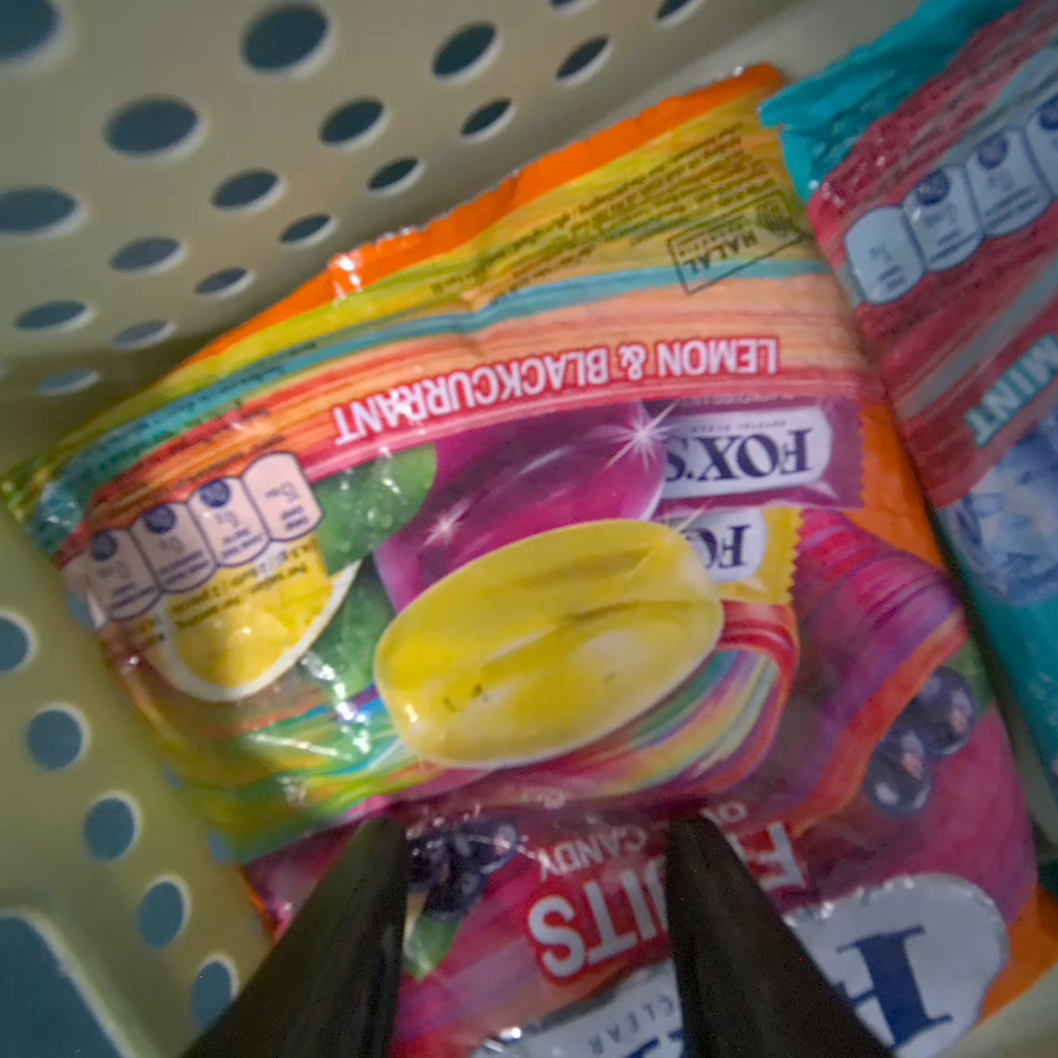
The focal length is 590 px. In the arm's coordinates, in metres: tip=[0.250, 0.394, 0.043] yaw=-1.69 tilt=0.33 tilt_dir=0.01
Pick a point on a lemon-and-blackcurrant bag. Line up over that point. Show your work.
Lemon-and-blackcurrant bag: pixel (531, 569)
Spot straight below the gripper: (528, 855)
Error right in the image ≈ 0.000 m
Error up in the image ≈ 0.043 m
Image right, in the arm's axes = (cos(yaw), sin(yaw)) = (cos(-1.69), sin(-1.69)) = (-0.119, -0.993)
Image up, in the arm's axes = (-sin(yaw), cos(yaw)) = (0.993, -0.119)
Move = error right × image right + error up × image up = 0.000 × (-0.119, -0.993) + 0.043 × (0.993, -0.119) = (0.043, -0.005) m
Target = tip + move = (0.250, 0.394) + (0.043, -0.005) = (0.293, 0.389) m
Distance to move = √(0.043² + (-0.005)²) = 0.043 m
Lined up already (within 0.02 m)? 0.043 ≥ 0.02, so no
